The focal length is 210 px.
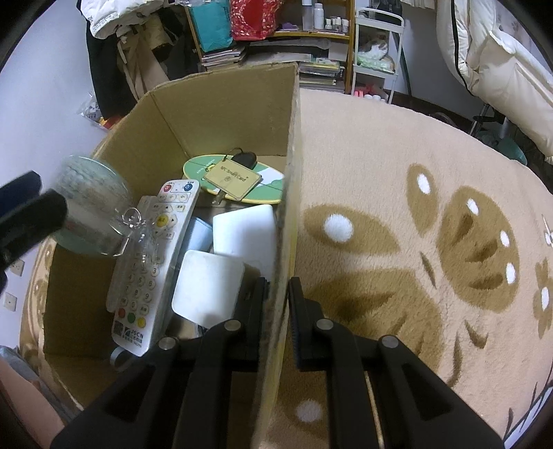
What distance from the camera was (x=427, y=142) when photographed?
9.29 inches

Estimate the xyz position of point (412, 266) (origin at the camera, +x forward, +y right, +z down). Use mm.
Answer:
(163, 123, 34)

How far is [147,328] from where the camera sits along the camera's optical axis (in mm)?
112

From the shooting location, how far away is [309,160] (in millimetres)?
229

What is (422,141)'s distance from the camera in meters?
0.238

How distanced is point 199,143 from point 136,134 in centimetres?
8.1

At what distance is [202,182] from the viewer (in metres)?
0.193

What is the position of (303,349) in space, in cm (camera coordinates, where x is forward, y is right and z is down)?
(6.8, 1.0, 4.3)

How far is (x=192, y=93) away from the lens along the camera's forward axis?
6.13 inches

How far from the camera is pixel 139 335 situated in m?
0.110

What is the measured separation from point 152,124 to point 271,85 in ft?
0.392

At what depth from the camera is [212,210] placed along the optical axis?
0.193 m

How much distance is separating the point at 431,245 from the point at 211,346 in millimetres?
205

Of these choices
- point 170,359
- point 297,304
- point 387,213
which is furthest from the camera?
point 387,213

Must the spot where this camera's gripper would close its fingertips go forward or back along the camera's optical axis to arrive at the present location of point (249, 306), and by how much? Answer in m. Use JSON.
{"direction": "back", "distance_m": 0.037}

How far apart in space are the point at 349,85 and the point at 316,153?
0.826 m

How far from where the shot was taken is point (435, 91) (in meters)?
0.781

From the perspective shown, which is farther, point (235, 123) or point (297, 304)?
point (235, 123)

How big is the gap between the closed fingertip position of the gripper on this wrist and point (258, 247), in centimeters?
3.8

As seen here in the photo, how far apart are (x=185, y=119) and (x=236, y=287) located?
177mm

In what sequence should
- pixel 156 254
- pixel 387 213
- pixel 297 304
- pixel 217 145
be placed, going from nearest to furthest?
1. pixel 297 304
2. pixel 156 254
3. pixel 387 213
4. pixel 217 145

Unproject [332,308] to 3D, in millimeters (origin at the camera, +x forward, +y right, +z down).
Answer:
(156, 44, 63)

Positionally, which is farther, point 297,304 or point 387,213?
point 387,213

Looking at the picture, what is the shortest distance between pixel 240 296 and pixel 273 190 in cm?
9.3

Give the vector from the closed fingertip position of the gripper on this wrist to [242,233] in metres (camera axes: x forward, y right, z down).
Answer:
(0.032, -0.027, -0.033)

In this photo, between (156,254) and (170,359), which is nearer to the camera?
(170,359)

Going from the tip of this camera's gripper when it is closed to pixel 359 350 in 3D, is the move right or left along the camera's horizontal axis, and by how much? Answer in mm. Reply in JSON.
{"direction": "right", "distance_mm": 30}
